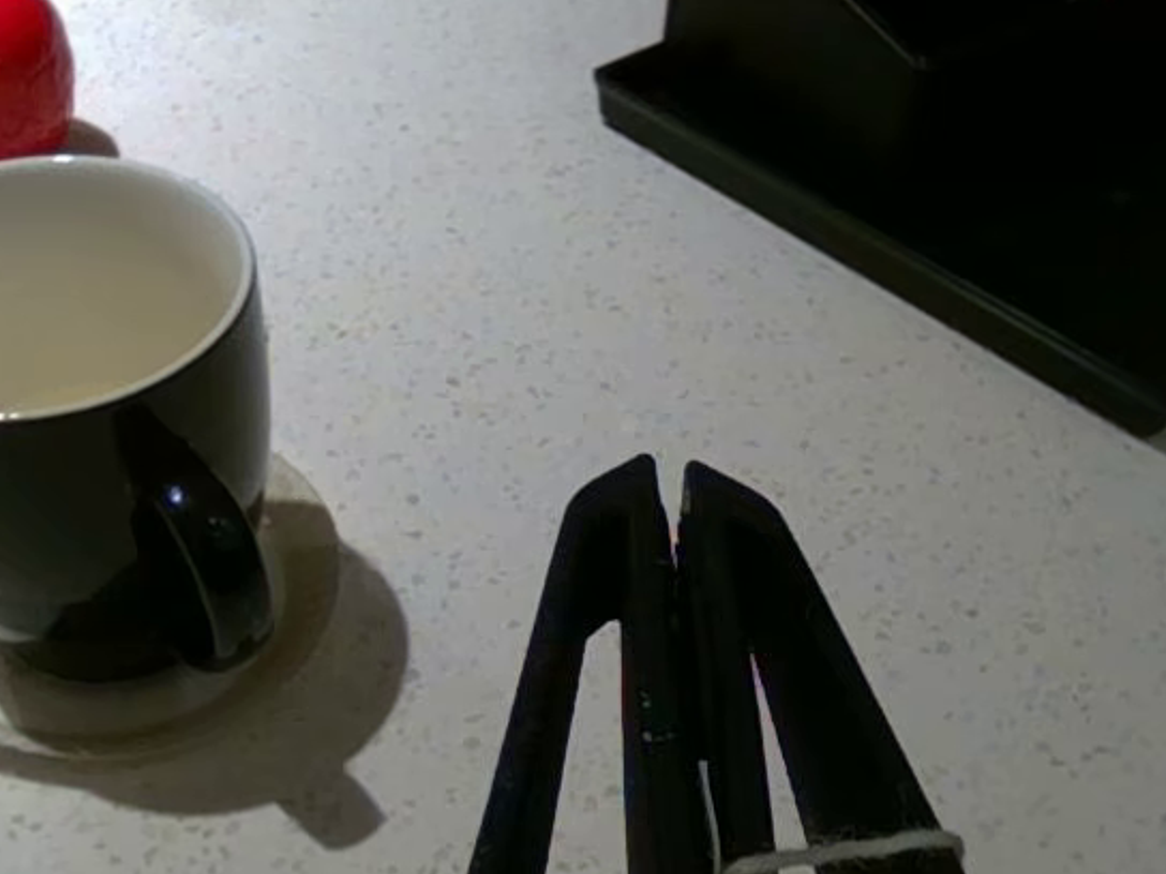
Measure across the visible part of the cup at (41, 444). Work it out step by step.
Real span ≈ 11.8 cm
Edge pixels: (16, 159), (63, 675)
Apparent span = √((63 − 16)² + (675 − 159)²) = 518 px
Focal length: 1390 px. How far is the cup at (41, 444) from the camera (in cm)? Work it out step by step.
Distance from the camera = focal length × real span / apparent span = 1390 × 11.8 / 518 = 31.7 cm
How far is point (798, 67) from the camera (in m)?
0.46
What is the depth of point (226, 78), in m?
0.54
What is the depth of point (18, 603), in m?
0.30
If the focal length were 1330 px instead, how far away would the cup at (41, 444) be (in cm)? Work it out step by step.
Distance from the camera = focal length × real span / apparent span = 1330 × 11.8 / 518 = 30.3 cm
